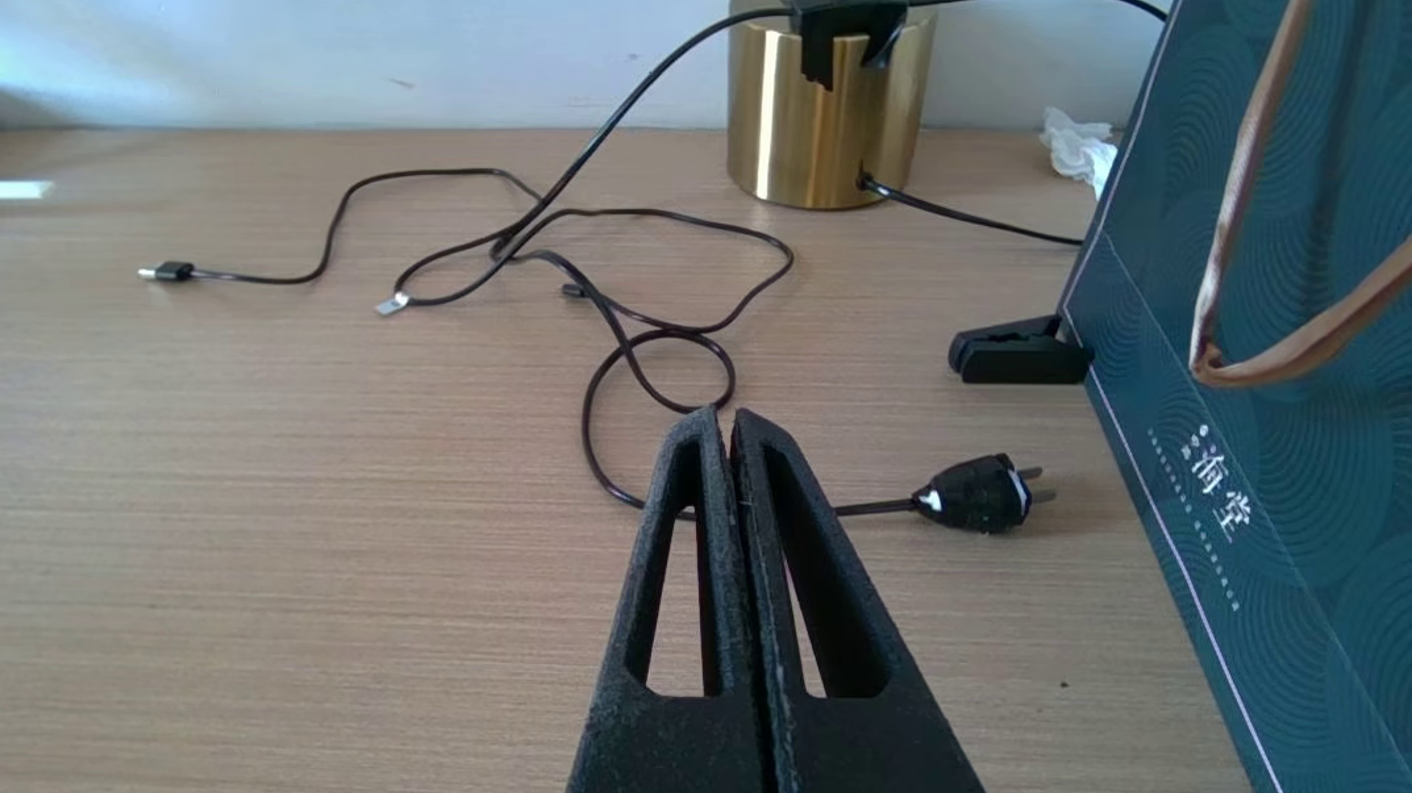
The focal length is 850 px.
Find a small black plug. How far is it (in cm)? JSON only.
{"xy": [975, 497], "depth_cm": 33.8}
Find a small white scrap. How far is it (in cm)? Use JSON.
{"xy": [1081, 151], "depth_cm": 52.9}
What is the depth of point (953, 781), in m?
0.072
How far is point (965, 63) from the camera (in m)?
0.563
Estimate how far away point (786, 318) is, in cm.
44.9
